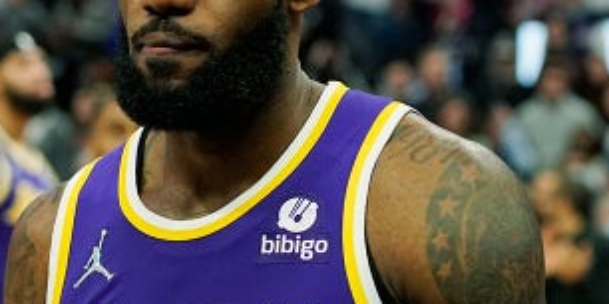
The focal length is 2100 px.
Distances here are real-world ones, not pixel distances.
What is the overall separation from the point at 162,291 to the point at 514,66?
12.6 m

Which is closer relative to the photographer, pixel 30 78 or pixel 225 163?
pixel 225 163

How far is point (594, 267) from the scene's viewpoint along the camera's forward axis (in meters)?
8.72

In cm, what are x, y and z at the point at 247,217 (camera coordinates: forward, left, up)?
(364, 10, -11)

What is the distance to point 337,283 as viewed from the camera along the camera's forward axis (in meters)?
3.48

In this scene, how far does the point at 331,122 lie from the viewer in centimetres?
373

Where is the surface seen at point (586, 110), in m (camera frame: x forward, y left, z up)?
(14.69, -1.97, 0.29)

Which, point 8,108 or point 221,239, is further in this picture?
point 8,108

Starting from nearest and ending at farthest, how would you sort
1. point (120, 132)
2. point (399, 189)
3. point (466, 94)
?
1. point (399, 189)
2. point (120, 132)
3. point (466, 94)

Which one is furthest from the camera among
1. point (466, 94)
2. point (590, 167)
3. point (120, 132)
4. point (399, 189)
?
point (466, 94)

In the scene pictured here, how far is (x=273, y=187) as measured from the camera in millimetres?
3653

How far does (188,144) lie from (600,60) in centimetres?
1171

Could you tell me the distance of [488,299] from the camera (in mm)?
3400

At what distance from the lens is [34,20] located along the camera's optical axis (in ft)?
57.8

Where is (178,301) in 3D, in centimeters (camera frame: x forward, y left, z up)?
(358, 22, -25)

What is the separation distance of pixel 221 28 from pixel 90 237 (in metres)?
0.45

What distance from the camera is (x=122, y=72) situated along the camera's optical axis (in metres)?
3.73

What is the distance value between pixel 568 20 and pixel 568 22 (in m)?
0.04

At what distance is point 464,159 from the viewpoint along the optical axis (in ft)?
11.6

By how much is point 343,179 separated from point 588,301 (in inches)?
197

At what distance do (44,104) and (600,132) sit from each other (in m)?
7.16

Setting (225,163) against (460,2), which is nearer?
(225,163)

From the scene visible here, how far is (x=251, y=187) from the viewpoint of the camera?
3684mm
